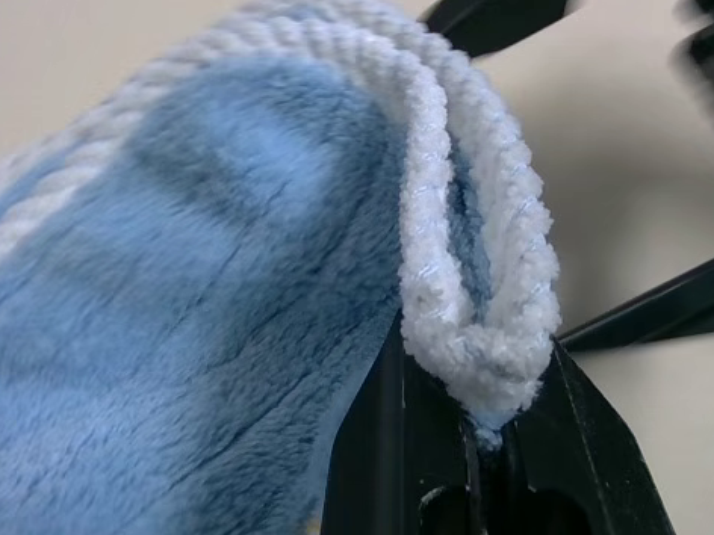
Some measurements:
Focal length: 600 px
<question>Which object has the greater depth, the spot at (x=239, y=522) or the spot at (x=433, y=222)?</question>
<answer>The spot at (x=239, y=522)</answer>
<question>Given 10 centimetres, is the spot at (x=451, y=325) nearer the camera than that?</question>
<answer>Yes</answer>
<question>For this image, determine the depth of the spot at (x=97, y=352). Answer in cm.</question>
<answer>About 9.7 centimetres</answer>
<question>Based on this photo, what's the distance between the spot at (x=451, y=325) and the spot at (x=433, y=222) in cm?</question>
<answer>About 1.3 centimetres</answer>
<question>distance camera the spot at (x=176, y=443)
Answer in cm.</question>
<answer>About 9.7 centimetres</answer>
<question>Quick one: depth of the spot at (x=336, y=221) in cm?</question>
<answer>About 9.8 centimetres</answer>
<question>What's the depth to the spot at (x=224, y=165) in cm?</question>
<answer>About 9.2 centimetres</answer>
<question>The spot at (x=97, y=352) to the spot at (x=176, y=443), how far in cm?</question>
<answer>About 1.9 centimetres</answer>
